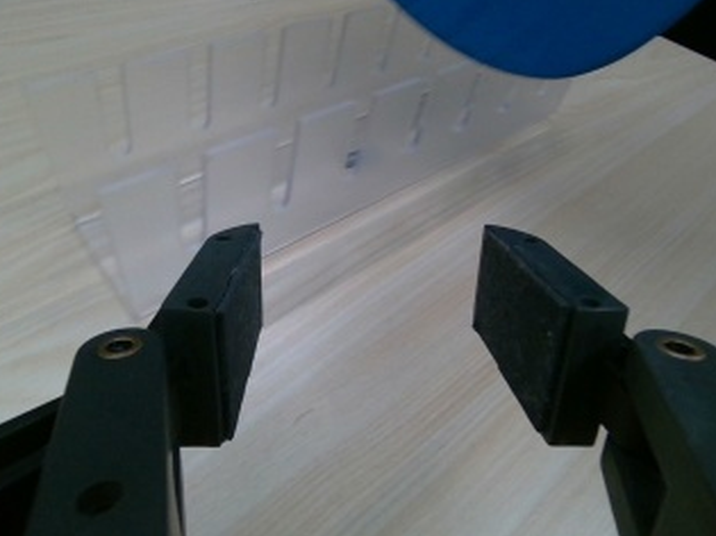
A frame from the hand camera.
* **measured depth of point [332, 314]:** 21.1cm
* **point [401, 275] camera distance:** 23.1cm
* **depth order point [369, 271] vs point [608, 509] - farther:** Point [369, 271]
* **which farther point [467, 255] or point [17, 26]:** Point [17, 26]
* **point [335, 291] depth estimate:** 21.9cm
